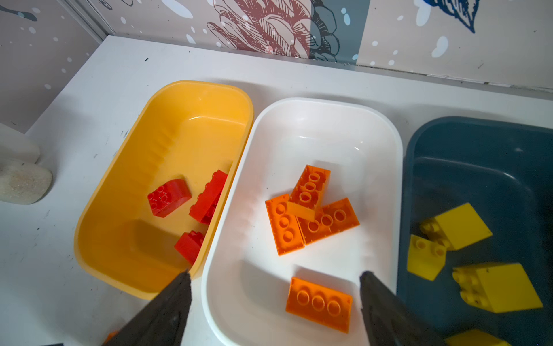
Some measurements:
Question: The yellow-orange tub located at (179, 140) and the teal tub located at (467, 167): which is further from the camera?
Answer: The yellow-orange tub.

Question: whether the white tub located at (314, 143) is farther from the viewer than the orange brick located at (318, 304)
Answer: Yes.

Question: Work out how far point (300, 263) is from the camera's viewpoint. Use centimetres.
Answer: Around 22.8 centimetres.

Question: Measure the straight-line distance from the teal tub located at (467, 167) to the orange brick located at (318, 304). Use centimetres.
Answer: Around 23.3 centimetres.

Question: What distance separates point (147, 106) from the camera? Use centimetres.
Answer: Around 27.3 centimetres.

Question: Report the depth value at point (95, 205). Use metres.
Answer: Around 0.233 metres.

